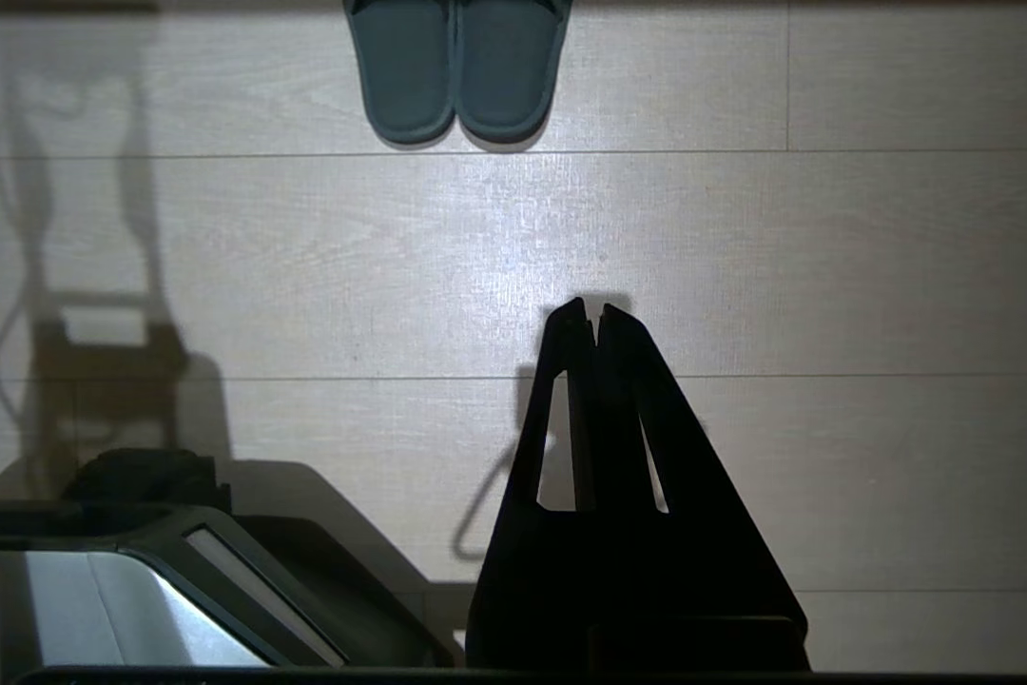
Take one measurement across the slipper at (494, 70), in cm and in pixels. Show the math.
Physical size ≈ 8.3 cm
Edge pixels: (457, 69), (557, 72)
Size in the image = √((557 - 457)² + (72 - 69)²) = 100 px
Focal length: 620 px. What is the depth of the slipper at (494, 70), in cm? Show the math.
Distance from the camera = focal length × physical size / size in the image = 620 × 8.3 / 100 = 51.5 cm
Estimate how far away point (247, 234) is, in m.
0.539
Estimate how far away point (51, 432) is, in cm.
54.8
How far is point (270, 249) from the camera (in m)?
0.539
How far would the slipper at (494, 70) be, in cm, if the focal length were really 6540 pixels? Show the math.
Distance from the camera = focal length × physical size / size in the image = 6540 × 8.3 / 100 = 542.8 cm
